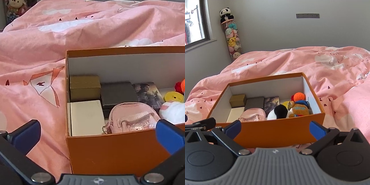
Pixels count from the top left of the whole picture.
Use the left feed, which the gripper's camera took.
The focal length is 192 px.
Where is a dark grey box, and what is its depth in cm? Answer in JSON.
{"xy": [118, 94], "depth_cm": 38.5}
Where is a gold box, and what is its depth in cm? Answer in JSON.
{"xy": [84, 87], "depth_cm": 36.2}
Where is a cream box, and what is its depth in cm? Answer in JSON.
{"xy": [86, 120], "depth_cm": 33.0}
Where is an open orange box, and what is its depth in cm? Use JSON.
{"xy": [118, 151], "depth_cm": 21.2}
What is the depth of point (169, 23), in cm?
58.2
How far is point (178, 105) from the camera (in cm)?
29.4
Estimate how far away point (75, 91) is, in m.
0.362
